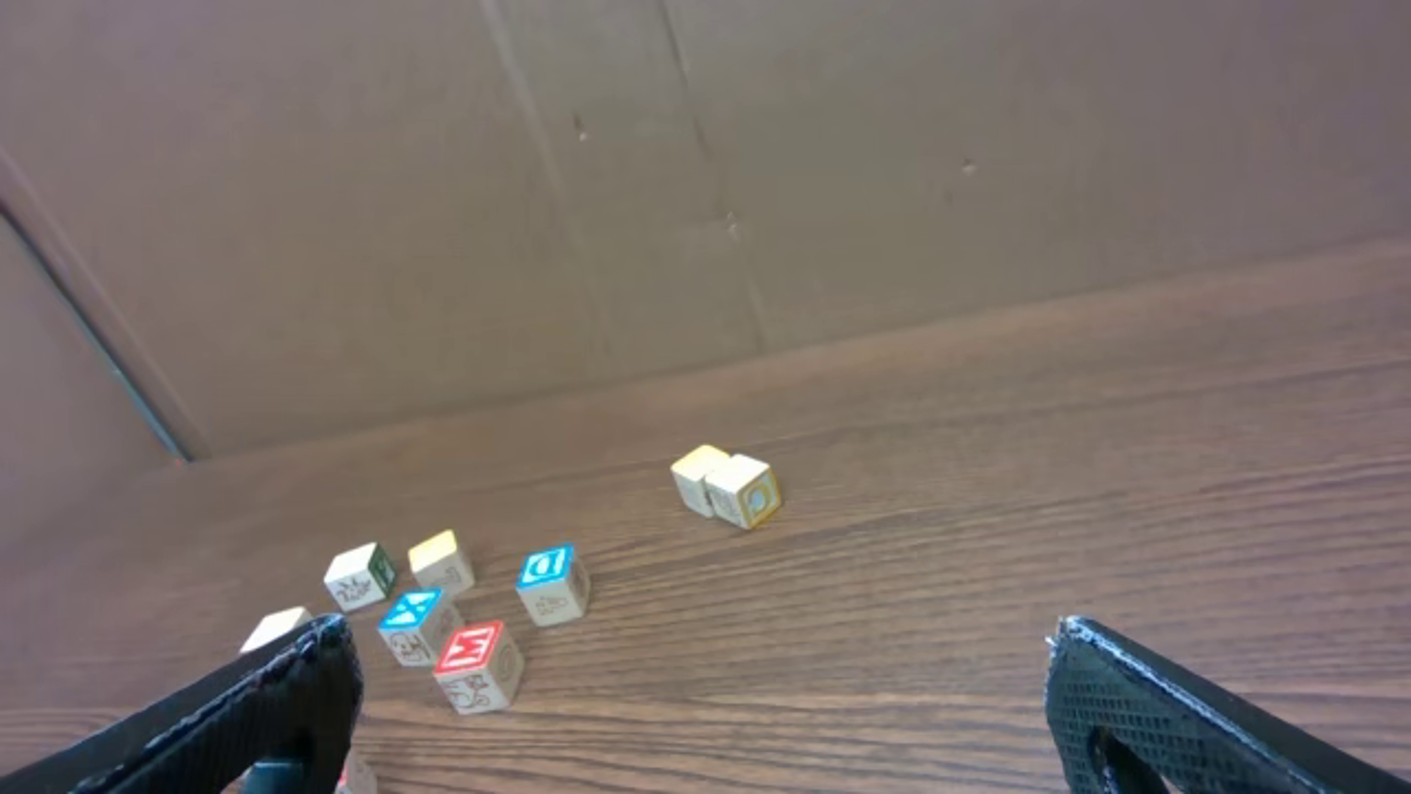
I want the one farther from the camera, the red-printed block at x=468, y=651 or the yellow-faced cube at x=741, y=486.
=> The yellow-faced cube
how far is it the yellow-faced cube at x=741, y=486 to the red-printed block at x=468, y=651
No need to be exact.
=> 7 in
